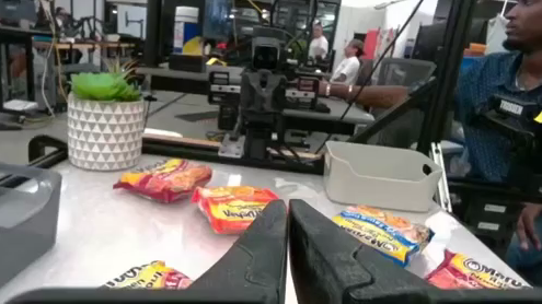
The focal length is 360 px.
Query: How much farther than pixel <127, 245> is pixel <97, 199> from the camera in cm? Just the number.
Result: 10.5
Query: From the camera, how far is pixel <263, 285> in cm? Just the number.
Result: 5.7
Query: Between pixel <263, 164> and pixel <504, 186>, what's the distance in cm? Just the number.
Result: 54.2
